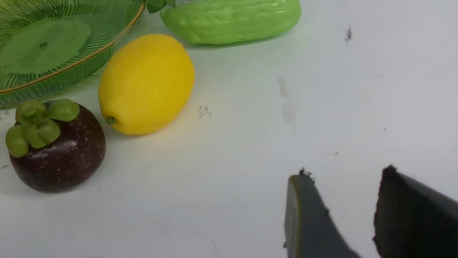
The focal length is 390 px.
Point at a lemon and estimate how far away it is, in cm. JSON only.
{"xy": [145, 86], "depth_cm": 27.2}
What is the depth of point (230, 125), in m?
0.30
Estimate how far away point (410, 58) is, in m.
0.32
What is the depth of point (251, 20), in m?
0.33
